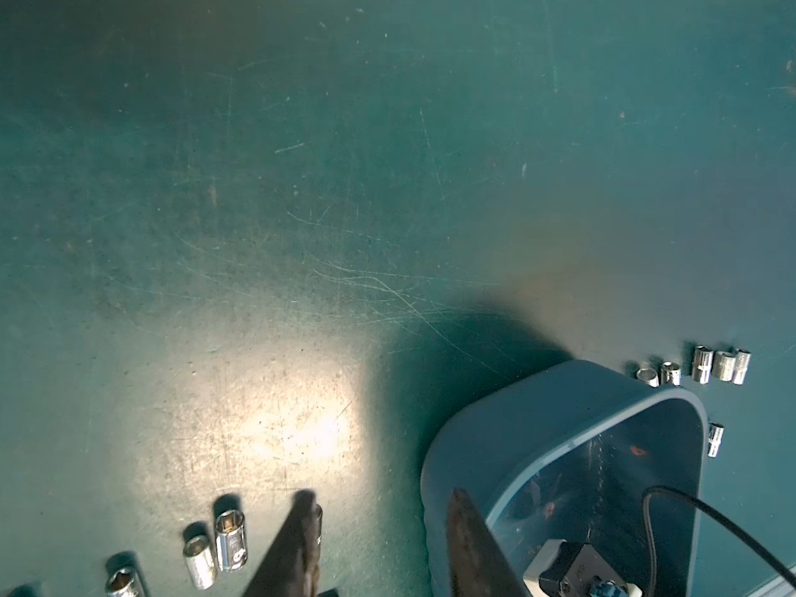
Prompt: How far to the left or right of where the gripper is pointing is the outer socket at <230, 522>? Measure in inches. No need to be exact. Answer in a sentence.
Response: The horizontal offset in the image from the tool tip to the outer socket at <230, 522> is 3 inches left.

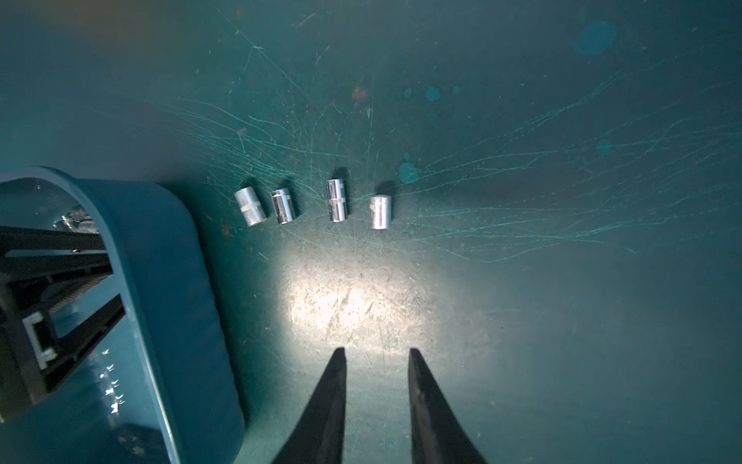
Prompt: How far to the left or right of where the gripper is pointing is the small shiny chrome cylindrical socket at <245, 197>? Measure in inches. No need to be exact. Answer in a sentence.
Response: The horizontal offset in the image from the tool tip to the small shiny chrome cylindrical socket at <245, 197> is 3 inches left.

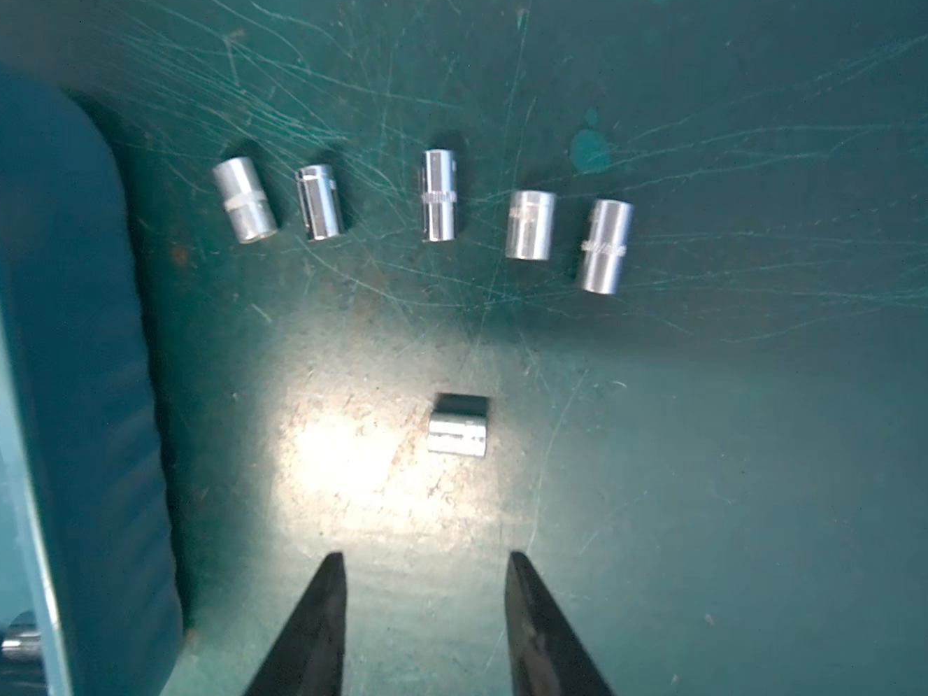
Prompt: How far to the left or right of where the gripper is pointing is the shiny chrome cylindrical socket at <603, 248>? Measure in inches. No need to be exact. Answer in a sentence.
Response: The horizontal offset in the image from the tool tip to the shiny chrome cylindrical socket at <603, 248> is 2 inches right.

